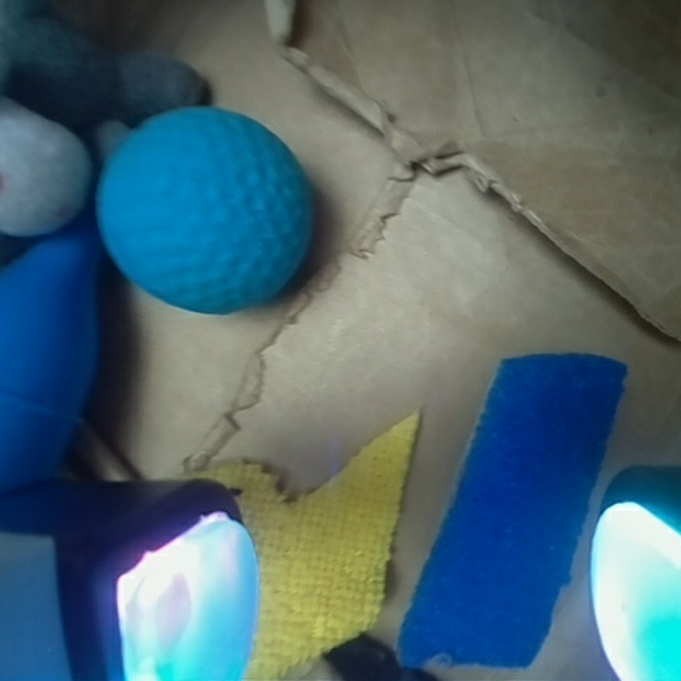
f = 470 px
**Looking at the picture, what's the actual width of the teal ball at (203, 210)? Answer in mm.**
It measures about 41 millimetres.

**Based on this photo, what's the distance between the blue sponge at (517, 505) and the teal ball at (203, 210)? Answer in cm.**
Around 8.0 centimetres.

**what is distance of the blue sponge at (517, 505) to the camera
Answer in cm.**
Roughly 9.2 centimetres.

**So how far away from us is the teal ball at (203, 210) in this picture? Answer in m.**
It's 0.079 metres away.

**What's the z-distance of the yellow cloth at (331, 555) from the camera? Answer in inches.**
Around 4.1 inches.

